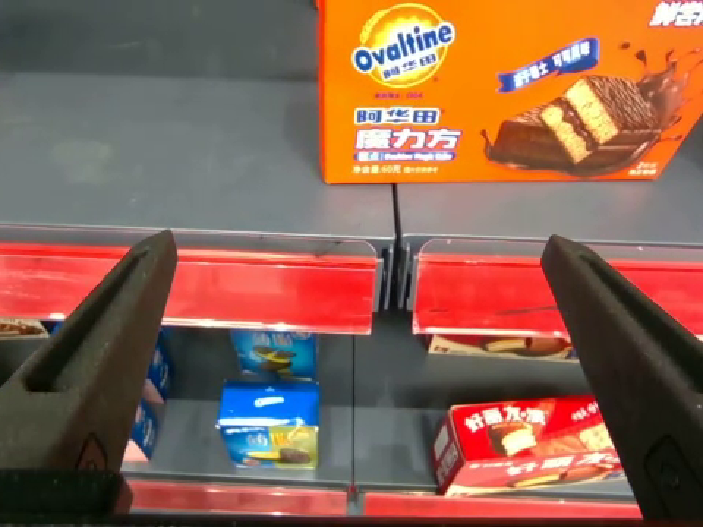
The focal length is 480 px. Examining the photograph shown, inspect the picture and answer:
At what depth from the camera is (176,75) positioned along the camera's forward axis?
1.055ft

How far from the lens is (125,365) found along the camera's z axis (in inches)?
3.52

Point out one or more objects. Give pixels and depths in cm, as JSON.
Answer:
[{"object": "orange chocolate box", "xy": [523, 88], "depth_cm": 23.3}, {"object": "red edge strip", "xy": [258, 278], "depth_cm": 23.6}]

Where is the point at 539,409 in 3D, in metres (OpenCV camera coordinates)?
(0.195, 0.152, 0.513)

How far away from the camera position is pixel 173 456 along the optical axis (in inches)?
21.40

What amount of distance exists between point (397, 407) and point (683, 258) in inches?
16.62

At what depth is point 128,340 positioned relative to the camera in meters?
0.091

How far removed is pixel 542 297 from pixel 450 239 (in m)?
0.055

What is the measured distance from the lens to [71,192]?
0.248m

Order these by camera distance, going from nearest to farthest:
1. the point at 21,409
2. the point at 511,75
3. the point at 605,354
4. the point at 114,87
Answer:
the point at 21,409 < the point at 605,354 < the point at 511,75 < the point at 114,87

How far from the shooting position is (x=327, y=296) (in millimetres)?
243

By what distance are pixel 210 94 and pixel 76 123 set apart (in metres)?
0.083

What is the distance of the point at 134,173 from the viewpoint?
0.261 meters

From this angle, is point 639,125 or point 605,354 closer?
point 605,354

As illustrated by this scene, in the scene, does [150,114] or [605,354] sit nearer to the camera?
[605,354]

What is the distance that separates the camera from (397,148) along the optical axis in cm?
25.4

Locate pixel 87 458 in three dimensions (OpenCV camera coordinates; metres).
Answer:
(-0.042, 0.031, 0.074)

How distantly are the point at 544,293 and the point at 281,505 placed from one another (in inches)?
17.04
